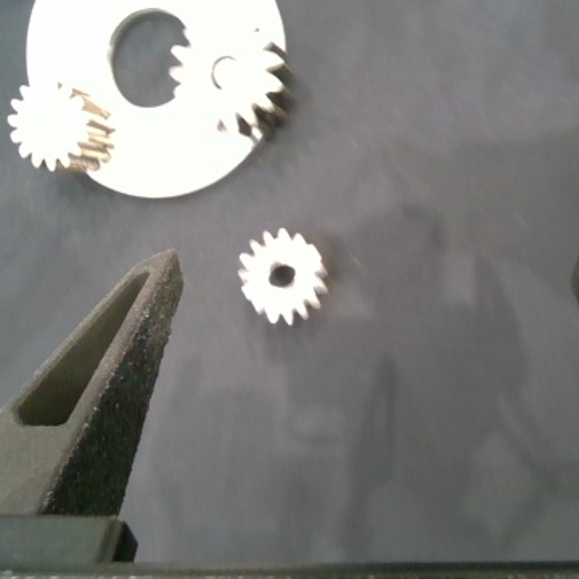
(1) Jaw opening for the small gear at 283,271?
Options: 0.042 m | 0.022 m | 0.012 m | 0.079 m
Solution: 0.042 m
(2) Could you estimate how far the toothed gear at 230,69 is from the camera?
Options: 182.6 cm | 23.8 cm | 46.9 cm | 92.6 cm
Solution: 23.8 cm
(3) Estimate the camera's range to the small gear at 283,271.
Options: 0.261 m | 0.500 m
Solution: 0.261 m
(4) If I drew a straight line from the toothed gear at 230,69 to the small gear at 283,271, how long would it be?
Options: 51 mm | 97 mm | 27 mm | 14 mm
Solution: 97 mm
